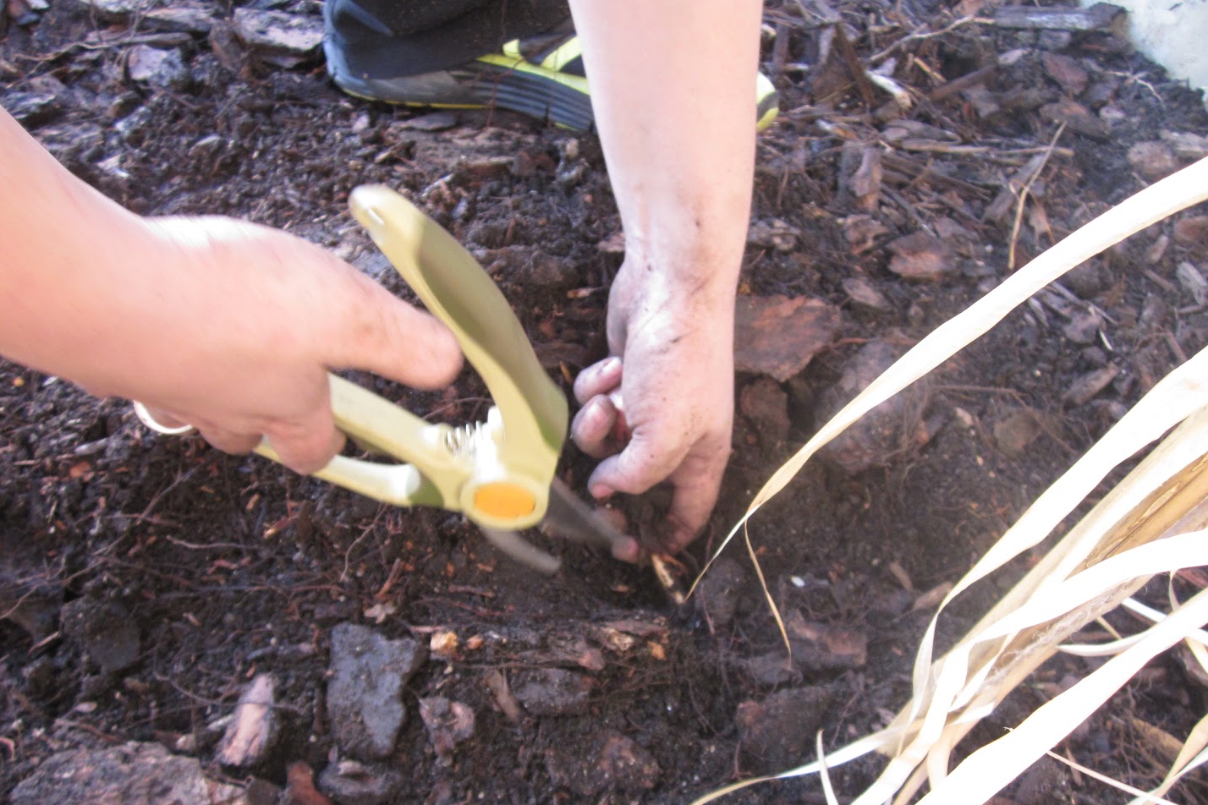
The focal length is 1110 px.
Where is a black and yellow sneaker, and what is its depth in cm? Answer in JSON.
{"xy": [504, 83], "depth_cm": 67.9}
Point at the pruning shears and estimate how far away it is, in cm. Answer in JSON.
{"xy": [461, 453], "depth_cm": 46.3}
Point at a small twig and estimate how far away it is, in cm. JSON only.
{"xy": [1028, 191], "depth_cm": 66.3}
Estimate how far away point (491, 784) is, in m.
0.450
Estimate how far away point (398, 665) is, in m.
0.465
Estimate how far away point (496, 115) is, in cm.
67.8
